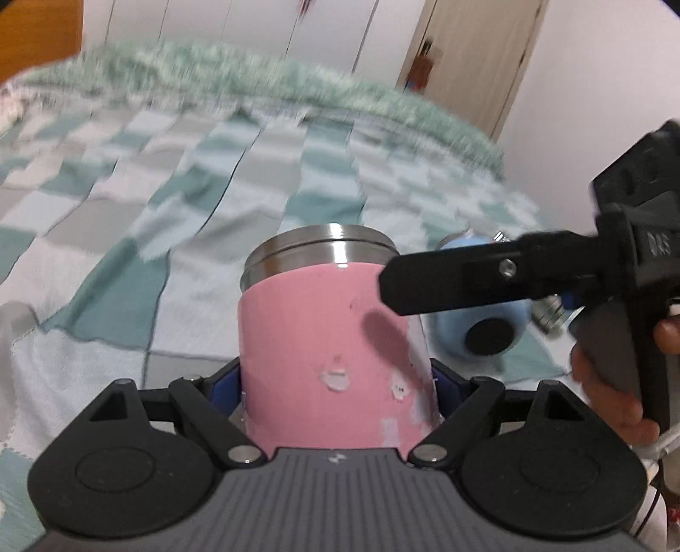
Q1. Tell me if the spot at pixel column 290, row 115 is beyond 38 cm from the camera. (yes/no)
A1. Yes

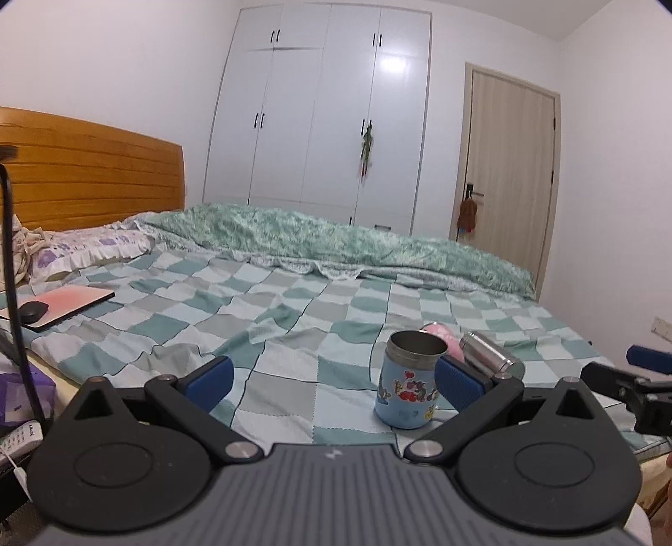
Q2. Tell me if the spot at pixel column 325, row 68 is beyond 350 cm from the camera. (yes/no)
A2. No

